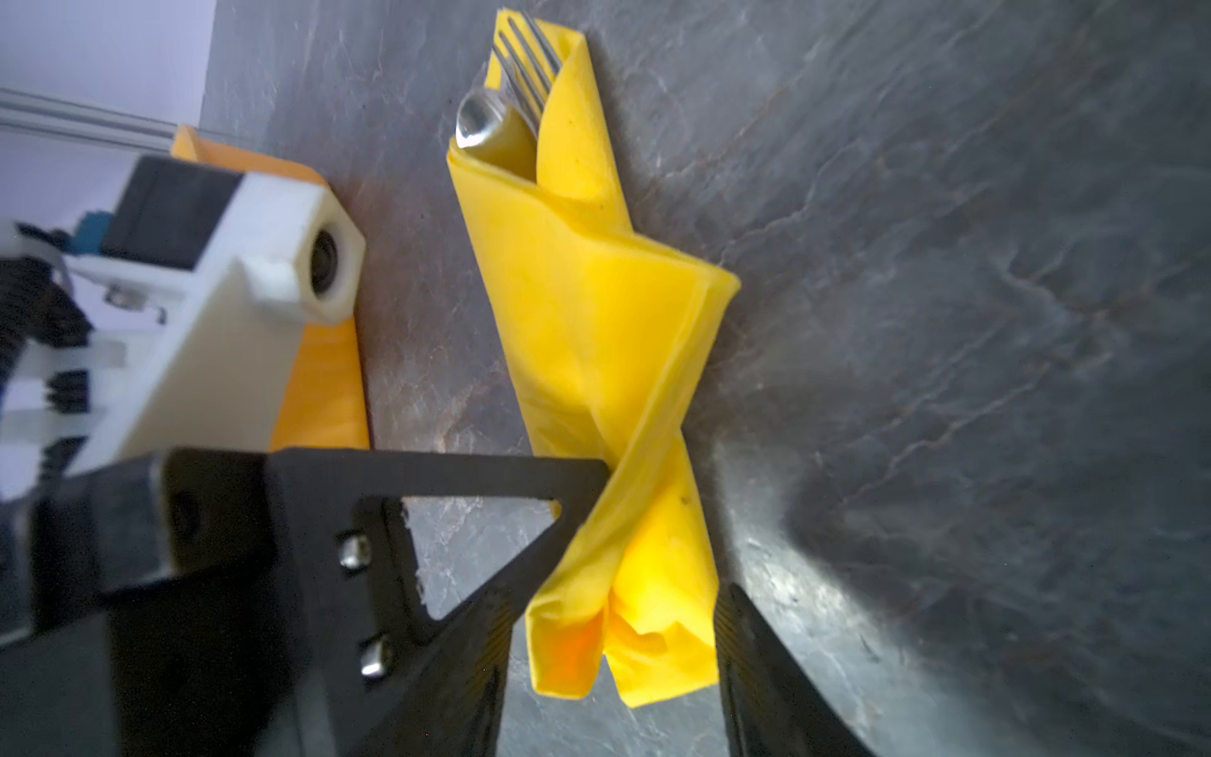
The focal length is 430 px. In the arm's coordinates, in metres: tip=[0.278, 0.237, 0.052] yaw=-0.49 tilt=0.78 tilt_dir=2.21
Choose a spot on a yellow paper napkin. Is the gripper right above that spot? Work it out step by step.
Yellow paper napkin: at (590, 314)
Spot straight below the gripper: (676, 549)
Error right in the image ≈ -0.021 m
Error up in the image ≈ 0.059 m
Image right, in the arm's axes = (cos(yaw), sin(yaw)) = (cos(-0.49), sin(-0.49)) = (0.882, -0.471)
Image up, in the arm's axes = (-sin(yaw), cos(yaw)) = (0.471, 0.882)
Move = error right × image right + error up × image up = -0.021 × (0.882, -0.471) + 0.059 × (0.471, 0.882) = (0.009, 0.062) m
New position = tip + move = (0.278, 0.237) + (0.009, 0.062) = (0.287, 0.299) m
Length of the move = √(0.009² + 0.062²) = 0.063 m
Lined up (within 0.02 m)? 0.063 ≥ 0.02, so no
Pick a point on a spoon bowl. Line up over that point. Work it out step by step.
Spoon bowl: at (477, 118)
Spot straight below the gripper: (676, 549)
Error right in the image ≈ -0.069 m
Error up in the image ≈ 0.115 m
Image right, in the arm's axes = (cos(yaw), sin(yaw)) = (cos(-0.49), sin(-0.49)) = (0.882, -0.471)
Image up, in the arm's axes = (-sin(yaw), cos(yaw)) = (0.471, 0.882)
Move = error right × image right + error up × image up = -0.069 × (0.882, -0.471) + 0.115 × (0.471, 0.882) = (-0.007, 0.134) m
New position = tip + move = (0.278, 0.237) + (-0.007, 0.134) = (0.271, 0.371) m
Length of the move = √((-0.007)² + 0.134²) = 0.134 m
Lined up before moving (within 0.02 m)? 0.134 ≥ 0.02, so no
